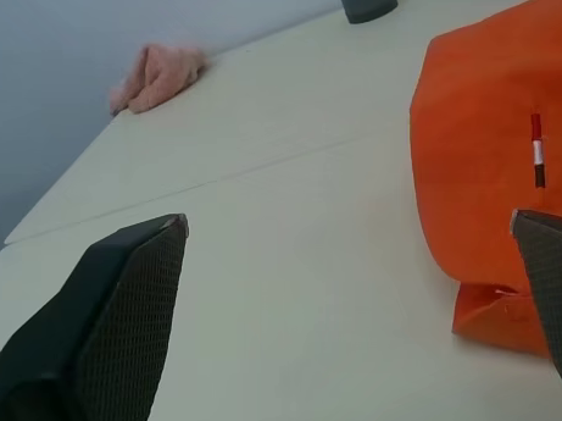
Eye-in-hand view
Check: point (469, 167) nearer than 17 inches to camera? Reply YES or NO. YES
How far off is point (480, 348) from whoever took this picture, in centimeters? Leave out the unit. 17.4
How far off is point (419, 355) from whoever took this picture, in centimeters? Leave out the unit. 18.4
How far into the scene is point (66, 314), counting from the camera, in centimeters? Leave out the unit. 6.7
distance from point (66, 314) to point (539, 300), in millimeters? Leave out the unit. 83
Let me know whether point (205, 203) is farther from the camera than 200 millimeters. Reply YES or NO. YES
